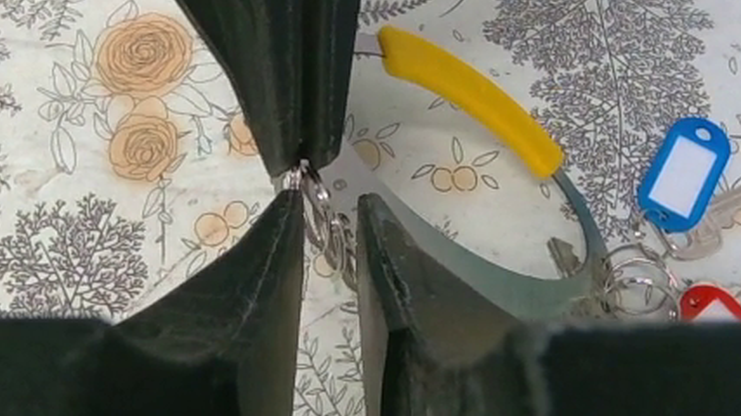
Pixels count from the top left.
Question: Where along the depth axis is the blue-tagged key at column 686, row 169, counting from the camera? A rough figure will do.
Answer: 0.24 metres

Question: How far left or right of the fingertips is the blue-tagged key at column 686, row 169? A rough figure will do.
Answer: right 0.13 metres

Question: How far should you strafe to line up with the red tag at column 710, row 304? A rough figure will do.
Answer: right 0.12 metres

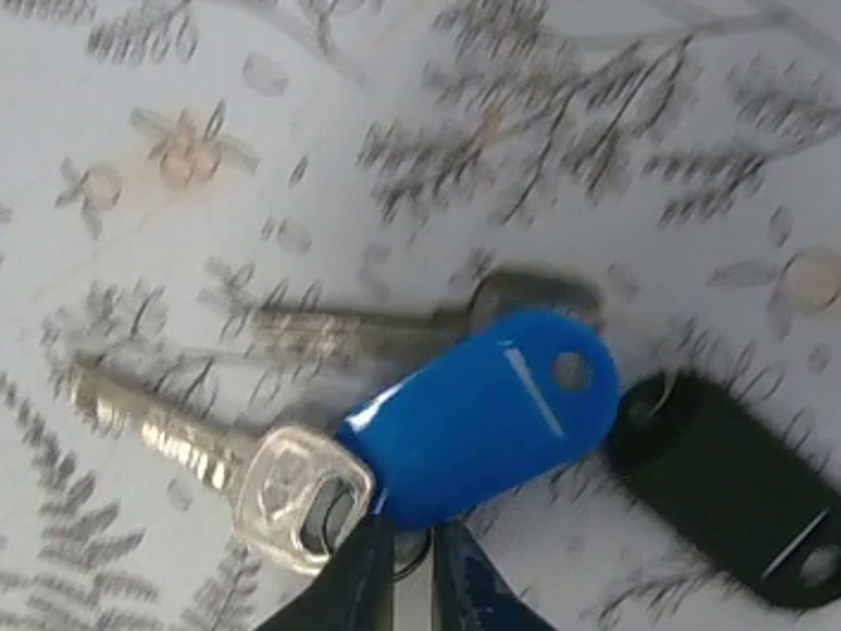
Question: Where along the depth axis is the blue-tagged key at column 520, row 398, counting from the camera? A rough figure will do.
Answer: 0.13 metres

